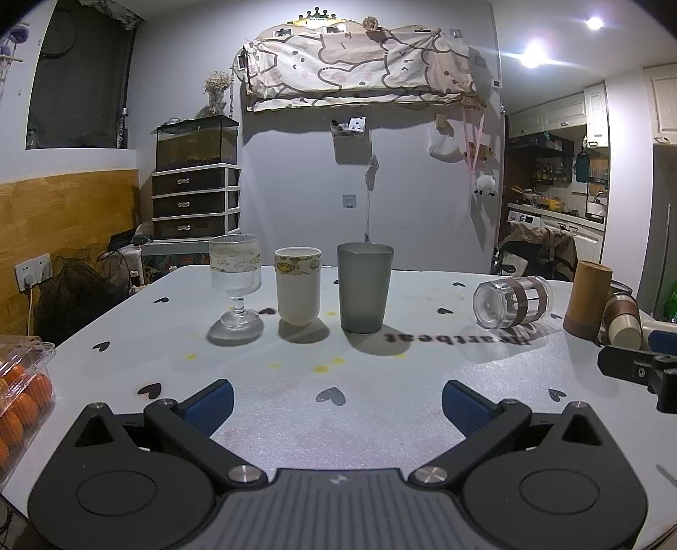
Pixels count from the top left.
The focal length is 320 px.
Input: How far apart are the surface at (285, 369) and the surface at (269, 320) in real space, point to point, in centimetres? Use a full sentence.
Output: The Euclidean distance from the surface at (285, 369) to the surface at (269, 320) measures 12.7cm.
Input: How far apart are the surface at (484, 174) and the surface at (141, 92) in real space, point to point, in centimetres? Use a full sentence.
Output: The Euclidean distance from the surface at (484, 174) to the surface at (141, 92) measures 163.0cm.
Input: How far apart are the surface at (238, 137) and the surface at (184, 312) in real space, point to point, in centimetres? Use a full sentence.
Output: The Euclidean distance from the surface at (238, 137) to the surface at (184, 312) measures 99.8cm.
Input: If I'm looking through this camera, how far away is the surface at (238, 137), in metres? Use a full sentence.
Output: The depth of the surface at (238, 137) is 1.136m.
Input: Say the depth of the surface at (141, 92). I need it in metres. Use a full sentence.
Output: In camera coordinates, the surface at (141, 92) has a depth of 1.025m.
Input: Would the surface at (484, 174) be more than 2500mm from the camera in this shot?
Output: no
